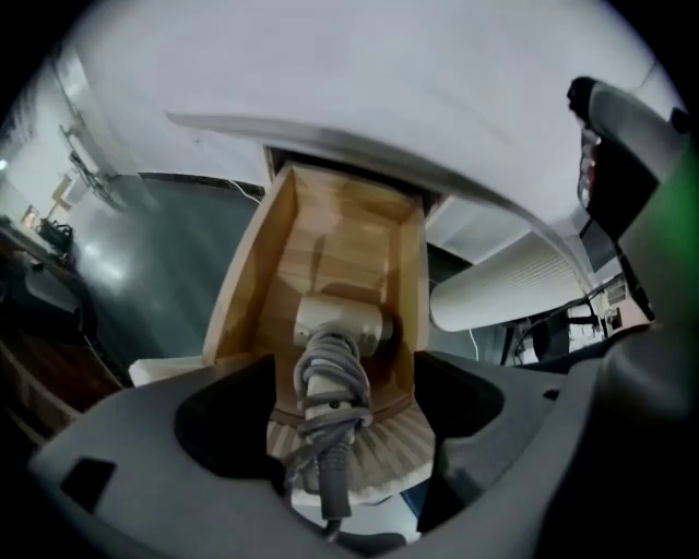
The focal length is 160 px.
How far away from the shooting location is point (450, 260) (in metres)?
1.07

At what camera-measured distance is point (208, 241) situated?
2.783ft

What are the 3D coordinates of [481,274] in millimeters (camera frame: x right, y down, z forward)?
(553, -9, 575)

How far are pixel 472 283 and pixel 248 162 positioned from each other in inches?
54.59

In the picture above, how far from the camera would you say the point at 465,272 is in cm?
70.2

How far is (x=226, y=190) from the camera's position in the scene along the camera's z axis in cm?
99.5

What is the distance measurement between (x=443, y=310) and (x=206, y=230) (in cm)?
152.7

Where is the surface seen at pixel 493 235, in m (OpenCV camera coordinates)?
(0.839, -0.241, 0.753)

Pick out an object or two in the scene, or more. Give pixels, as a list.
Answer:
- hair dryer (341, 322)

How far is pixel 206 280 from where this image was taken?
2.558ft

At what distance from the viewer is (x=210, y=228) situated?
0.88 metres

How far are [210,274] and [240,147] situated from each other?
76.2 centimetres

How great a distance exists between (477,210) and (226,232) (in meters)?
1.45

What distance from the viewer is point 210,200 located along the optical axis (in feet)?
3.08

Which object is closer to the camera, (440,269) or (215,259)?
(215,259)

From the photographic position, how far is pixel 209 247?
841mm
